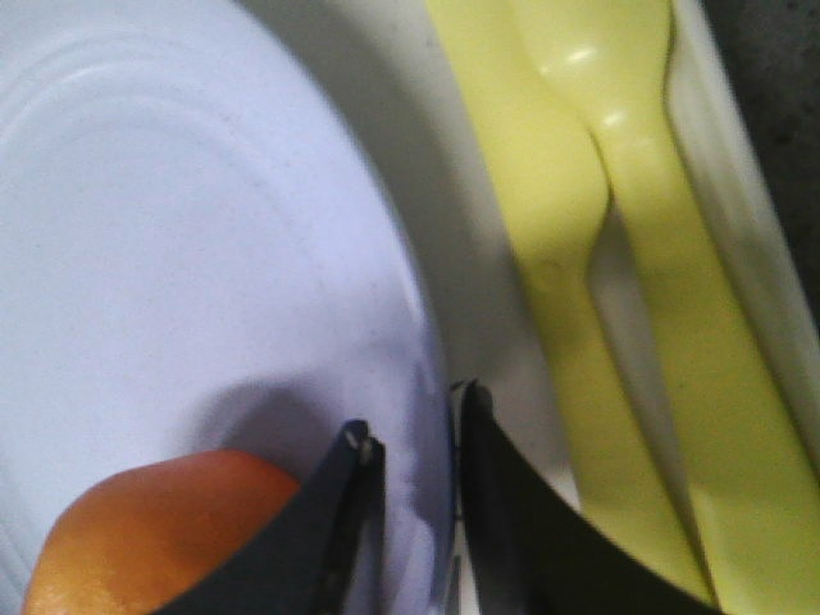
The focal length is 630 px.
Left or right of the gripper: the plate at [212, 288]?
Easy: left.
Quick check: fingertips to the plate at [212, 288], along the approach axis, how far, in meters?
I'd say 0.060m.
